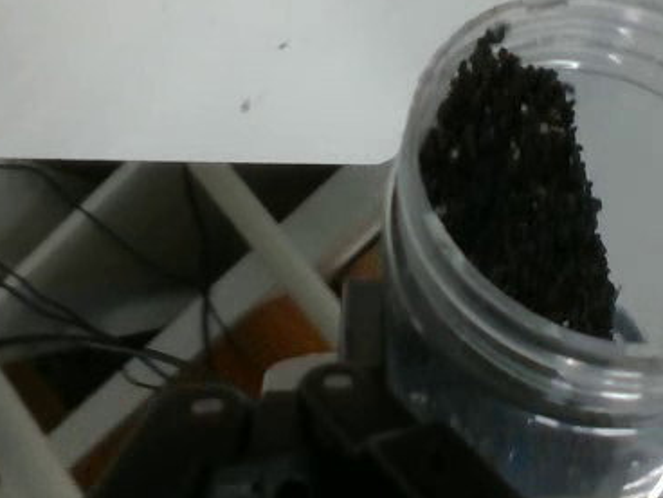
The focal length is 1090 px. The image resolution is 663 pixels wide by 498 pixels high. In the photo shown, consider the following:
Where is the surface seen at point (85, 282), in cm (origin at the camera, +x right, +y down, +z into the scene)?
(-32.9, 4.4, 148.7)

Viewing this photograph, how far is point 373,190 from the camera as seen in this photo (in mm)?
1221

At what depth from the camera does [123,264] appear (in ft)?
4.99

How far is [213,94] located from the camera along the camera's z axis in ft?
1.72

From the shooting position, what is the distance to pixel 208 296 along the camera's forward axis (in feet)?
4.19

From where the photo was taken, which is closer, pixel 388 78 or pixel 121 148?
pixel 121 148

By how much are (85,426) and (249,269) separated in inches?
11.81

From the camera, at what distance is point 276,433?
0.460 feet

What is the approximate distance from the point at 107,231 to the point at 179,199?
4.79 inches

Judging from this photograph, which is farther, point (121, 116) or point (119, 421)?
point (119, 421)

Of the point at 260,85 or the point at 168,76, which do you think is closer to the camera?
the point at 168,76

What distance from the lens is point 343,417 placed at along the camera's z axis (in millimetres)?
133

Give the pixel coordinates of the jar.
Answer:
(613, 233)

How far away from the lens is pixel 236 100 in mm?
547

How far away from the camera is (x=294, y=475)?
0.449ft

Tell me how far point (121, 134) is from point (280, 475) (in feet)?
1.26

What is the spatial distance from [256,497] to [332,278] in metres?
1.24

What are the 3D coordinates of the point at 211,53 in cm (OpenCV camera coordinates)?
(-5.4, -8.8, 48.8)
